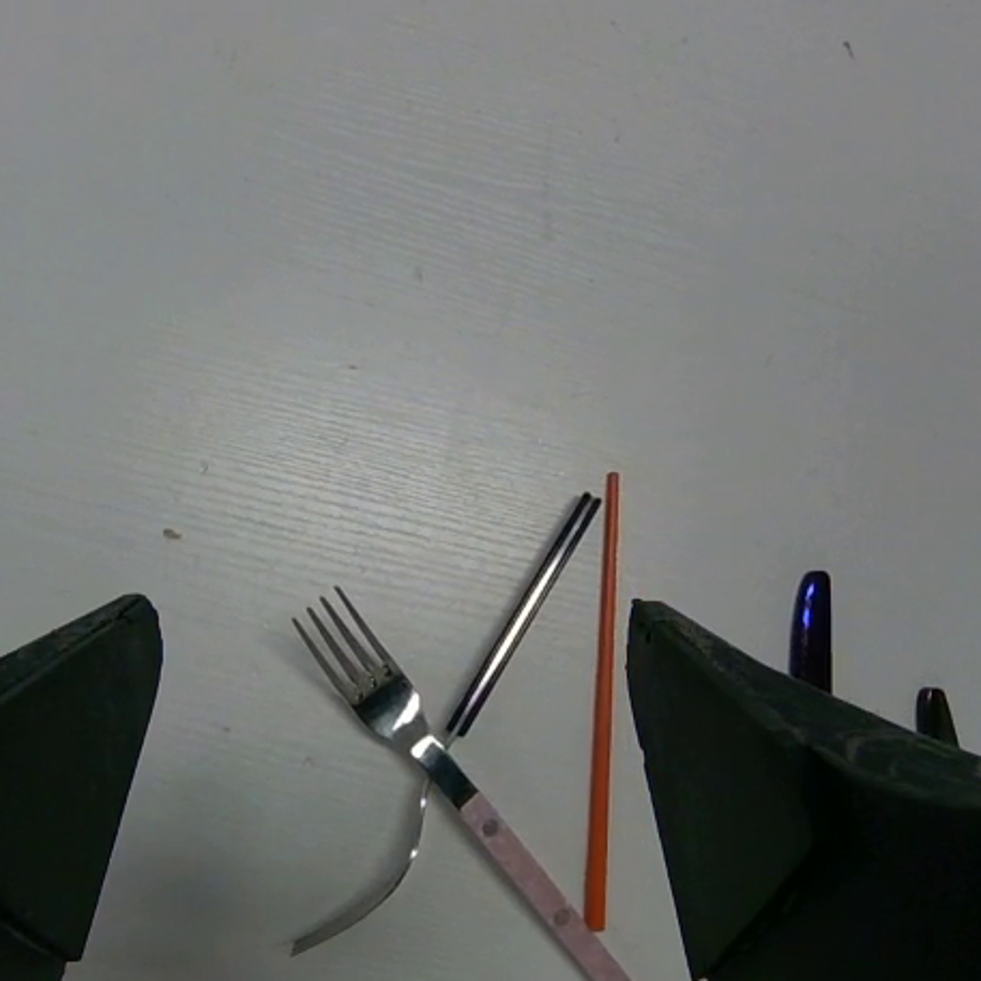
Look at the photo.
Prompt: lateral delta fingertips to the fork located at [376, 687]
[mm] Format: JSON Use signs: + is left.
Response: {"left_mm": 12}

Prompt: Measure the gap from the fingertips to the orange chopstick located at [599, 788]. [mm] Format: JSON
Response: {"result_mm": 230}

Prompt: fingertips to the fork located at [376, 687], forward component along the approach axis only? [mm] Format: JSON
Response: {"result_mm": 78}

